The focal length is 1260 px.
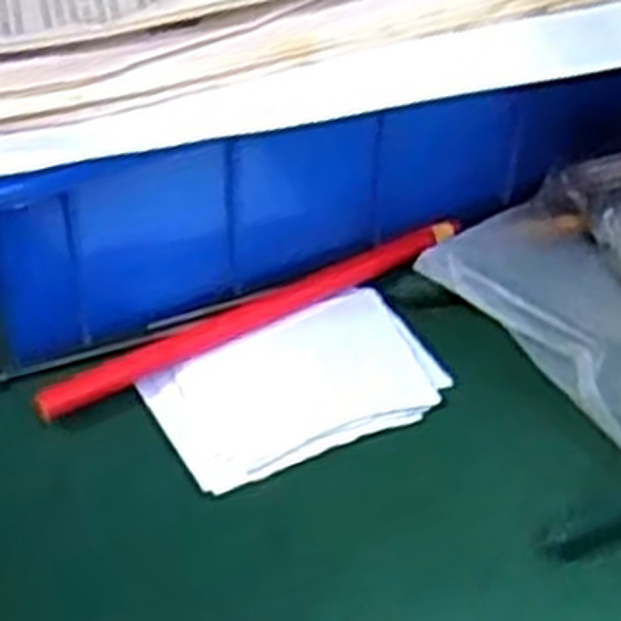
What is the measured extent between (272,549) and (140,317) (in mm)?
94

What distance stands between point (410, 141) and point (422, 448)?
0.097 m

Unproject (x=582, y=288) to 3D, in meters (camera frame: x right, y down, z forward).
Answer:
(0.087, -0.007, 0.414)

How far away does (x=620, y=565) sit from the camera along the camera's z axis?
36.6 centimetres

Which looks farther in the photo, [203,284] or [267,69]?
[203,284]

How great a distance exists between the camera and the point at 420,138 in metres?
0.403

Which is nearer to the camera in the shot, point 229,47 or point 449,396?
point 229,47

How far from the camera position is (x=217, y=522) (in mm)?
377

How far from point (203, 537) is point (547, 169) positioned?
0.187 meters

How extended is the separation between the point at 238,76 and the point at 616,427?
0.150 metres

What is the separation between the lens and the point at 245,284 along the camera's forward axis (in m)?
0.427

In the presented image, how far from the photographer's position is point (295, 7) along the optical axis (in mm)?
376

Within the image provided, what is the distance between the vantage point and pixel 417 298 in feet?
1.428

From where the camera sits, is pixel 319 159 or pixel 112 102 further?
pixel 319 159

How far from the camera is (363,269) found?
1.437 feet

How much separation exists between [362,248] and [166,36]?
110 mm

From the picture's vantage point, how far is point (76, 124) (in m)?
0.361

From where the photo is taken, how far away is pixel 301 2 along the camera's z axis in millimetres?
375

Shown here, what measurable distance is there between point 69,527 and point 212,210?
108 millimetres

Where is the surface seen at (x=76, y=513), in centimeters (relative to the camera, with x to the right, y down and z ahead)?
(-7.1, 6.1, 37.9)

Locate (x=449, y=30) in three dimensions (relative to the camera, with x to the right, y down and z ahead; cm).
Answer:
(4.1, -8.4, 37.6)
